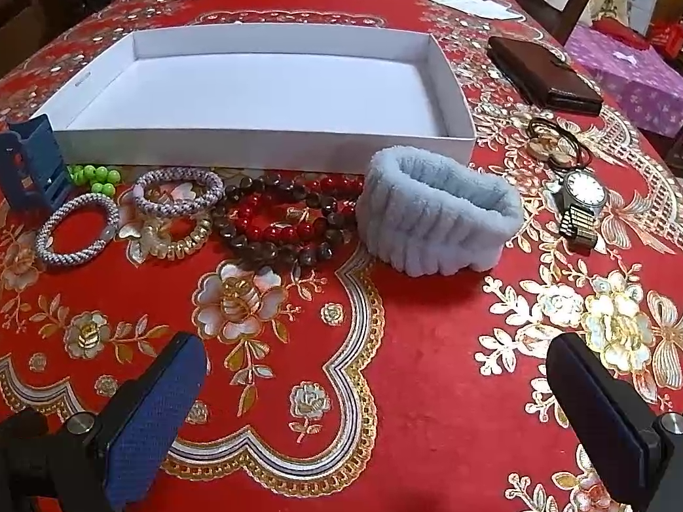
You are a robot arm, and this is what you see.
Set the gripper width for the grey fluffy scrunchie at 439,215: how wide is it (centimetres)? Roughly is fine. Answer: 7 centimetres or so.
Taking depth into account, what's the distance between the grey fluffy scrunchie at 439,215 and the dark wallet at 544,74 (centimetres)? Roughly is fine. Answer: Approximately 30 centimetres.
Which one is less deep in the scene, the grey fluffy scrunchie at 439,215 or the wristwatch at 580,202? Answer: That's the grey fluffy scrunchie.
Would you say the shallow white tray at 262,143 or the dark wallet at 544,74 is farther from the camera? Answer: I think the dark wallet.
